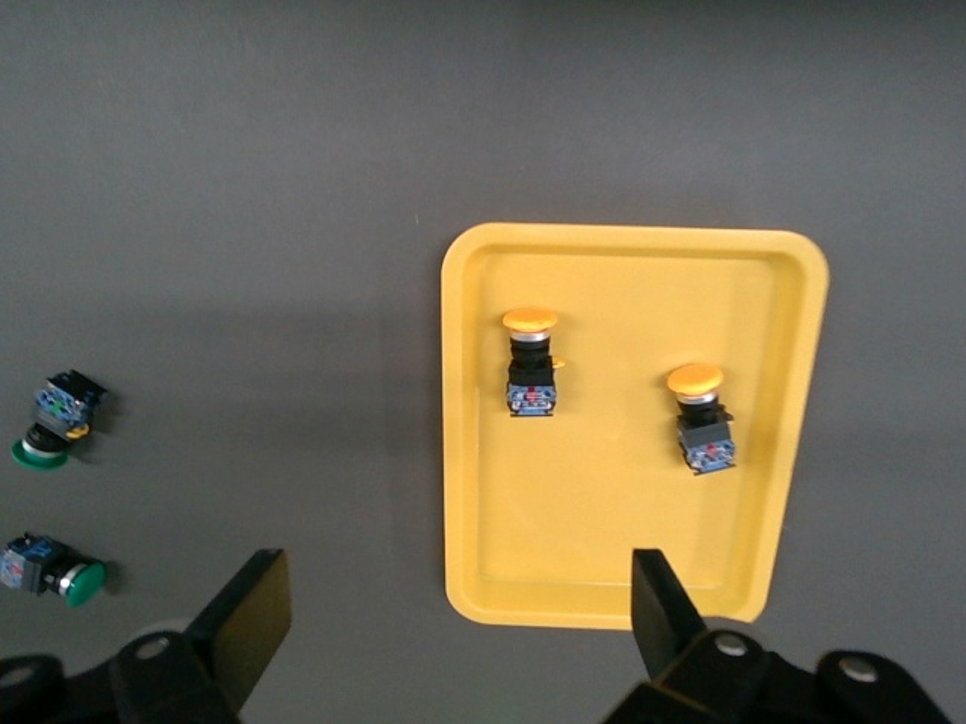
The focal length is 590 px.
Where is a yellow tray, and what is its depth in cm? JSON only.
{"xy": [554, 496], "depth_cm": 48.8}
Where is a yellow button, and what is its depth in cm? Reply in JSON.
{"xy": [692, 380], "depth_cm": 42.3}
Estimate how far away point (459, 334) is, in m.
0.42
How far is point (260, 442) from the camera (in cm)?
48.9
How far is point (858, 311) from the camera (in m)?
0.43
